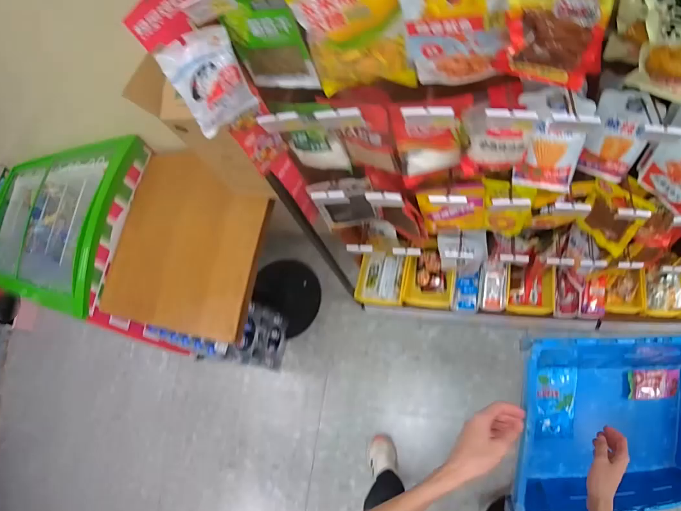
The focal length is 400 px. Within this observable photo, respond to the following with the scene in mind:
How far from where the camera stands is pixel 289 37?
554 millimetres

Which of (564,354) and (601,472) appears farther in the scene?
(564,354)

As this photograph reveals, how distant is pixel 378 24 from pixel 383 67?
0.294 feet

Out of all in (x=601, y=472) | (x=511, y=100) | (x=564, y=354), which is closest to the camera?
(x=601, y=472)

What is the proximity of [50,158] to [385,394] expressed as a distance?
1799 mm

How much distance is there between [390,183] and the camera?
86.5 centimetres

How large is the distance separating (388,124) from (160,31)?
42.5 cm

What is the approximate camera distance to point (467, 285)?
4.269 ft

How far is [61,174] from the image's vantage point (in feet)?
4.72

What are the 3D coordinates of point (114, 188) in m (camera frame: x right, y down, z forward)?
(-0.770, -0.220, 1.161)

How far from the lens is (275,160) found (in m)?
0.79

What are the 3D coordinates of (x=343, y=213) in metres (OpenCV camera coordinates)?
(0.009, -0.116, 1.092)

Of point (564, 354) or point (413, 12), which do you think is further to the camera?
point (564, 354)

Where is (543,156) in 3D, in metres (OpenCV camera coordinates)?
(0.394, -0.194, 0.682)

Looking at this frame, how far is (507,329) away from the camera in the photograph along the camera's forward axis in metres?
1.38

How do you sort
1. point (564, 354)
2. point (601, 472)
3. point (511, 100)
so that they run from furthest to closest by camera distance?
point (564, 354), point (511, 100), point (601, 472)

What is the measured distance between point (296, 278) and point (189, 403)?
79.3 centimetres

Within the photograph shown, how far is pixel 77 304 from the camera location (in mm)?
1057

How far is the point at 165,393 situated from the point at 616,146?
1.98 m

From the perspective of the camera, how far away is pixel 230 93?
59.8 centimetres

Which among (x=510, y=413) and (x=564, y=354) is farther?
(x=564, y=354)

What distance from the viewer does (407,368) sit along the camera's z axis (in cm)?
148.4

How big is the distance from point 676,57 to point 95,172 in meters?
1.77
